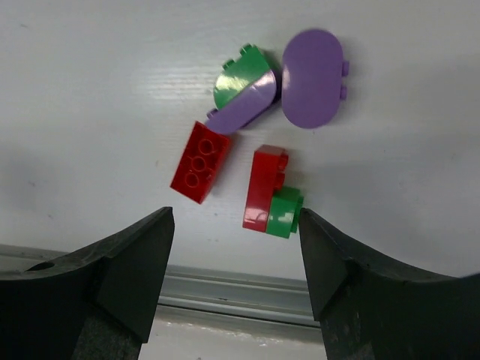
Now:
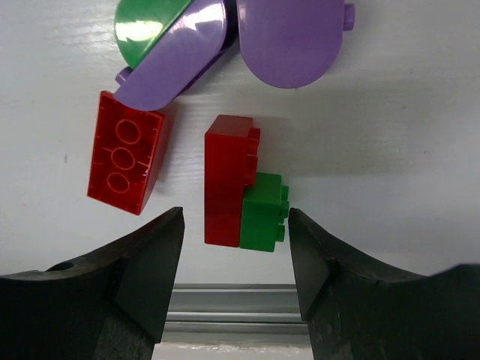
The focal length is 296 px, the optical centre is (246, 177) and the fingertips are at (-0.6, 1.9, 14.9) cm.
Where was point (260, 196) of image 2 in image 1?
[284, 197]
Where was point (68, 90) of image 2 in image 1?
[171, 120]
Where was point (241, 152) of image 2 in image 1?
[274, 166]
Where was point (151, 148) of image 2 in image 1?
[217, 159]
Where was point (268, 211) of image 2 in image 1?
[288, 207]
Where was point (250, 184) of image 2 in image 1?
[277, 187]
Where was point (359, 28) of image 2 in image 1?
[351, 101]
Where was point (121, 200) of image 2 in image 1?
[191, 192]
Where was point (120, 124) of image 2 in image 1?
[202, 141]
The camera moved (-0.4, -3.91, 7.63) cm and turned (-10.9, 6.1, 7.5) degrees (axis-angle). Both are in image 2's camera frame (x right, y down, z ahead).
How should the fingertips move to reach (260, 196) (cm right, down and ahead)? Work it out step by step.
In image 1: (284, 197)
Lens distortion: small
Corrected for the turn = (284, 197) rotated by (10.9, -6.1, -7.5) degrees = (251, 138)
Disparity in y = 138 − 196 = -58 px
Pixels from centre = 138 − 177 = -39 px
Depth = (focal length × move down − pixels from centre × move ahead) / disparity = (296 × (-3.91) − (-39) × 7.63) / (-58) = (-1157.36 − (-297.57)) / (-58) = -859.79 / (-58) = 14.8 cm
Right of the camera = (x − centre x) × depth / focal length = (260 − 246) × 14.8 / 296 = 0.7 cm
Down from the camera = (y − centre y) × depth / focal length = (196 − 177) × 14.8 / 296 = 0.9 cm
From the fingertips = (right, down, depth) − fingertips = (0.7, 0.9, 14.8) − (-0.6, 1.9, 14.9) = (1.3, -1.0, -0.1) cm
Between the fingers? maybe
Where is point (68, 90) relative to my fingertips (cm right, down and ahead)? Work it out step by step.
In image 1: (171, 120)
Lens distortion: small
Corrected for the turn = (171, 120) rotated by (10.9, -6.1, -7.5) degrees = (120, 69)
Disparity in x = 120 − 68 = 52 px
Pixels from centre = 120 − 246 = -126 px
Depth = (focal length × move right − pixels from centre × move ahead) / disparity = (296 × (-0.4) − (-126) × 7.63) / 52 = (-118.4 − (-961.38)) / 52 = 842.98 / 52 = 16.2 cm
Right of the camera ≈ -9.9 cm
Down from the camera ≈ -4.9 cm
From the fingertips = (right, down, depth) − fingertips = (-9.9, -4.9, 16.2) − (-0.6, 1.9, 14.9) = (-9.3, -6.8, 1.3) cm
Between the fingers? no
